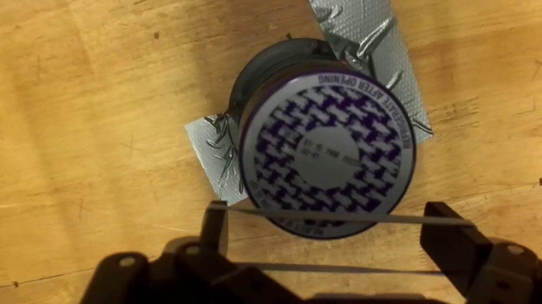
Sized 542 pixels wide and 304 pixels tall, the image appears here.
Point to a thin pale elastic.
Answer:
[397,218]

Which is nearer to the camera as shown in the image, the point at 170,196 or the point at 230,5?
the point at 230,5

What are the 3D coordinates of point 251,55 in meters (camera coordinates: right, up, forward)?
(-0.014, 0.067, 0.256)

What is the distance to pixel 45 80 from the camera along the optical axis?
261mm

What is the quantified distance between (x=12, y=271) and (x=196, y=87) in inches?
8.73

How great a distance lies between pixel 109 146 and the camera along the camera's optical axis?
272 millimetres

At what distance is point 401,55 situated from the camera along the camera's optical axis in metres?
0.254

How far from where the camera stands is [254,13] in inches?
9.85

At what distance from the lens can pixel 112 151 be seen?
0.272 metres

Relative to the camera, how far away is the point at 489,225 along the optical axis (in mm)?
279

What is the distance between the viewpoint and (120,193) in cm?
28.0

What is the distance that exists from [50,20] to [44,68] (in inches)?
1.32

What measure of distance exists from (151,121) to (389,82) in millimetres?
171

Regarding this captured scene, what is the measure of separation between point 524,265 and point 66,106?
0.281m

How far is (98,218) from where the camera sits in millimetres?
284

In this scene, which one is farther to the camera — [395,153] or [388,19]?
[388,19]

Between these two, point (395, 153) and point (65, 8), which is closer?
point (395, 153)

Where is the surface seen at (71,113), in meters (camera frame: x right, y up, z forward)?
(-0.147, 0.029, 0.266)
